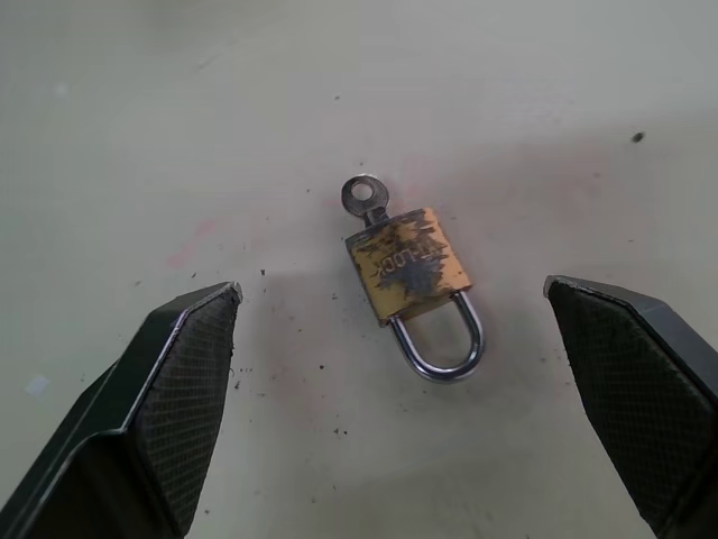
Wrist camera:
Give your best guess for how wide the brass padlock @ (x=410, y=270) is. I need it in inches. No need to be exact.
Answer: 1 in
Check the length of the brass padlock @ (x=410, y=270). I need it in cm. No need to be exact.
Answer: 6 cm
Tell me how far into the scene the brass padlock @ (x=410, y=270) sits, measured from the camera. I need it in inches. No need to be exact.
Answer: 4 in
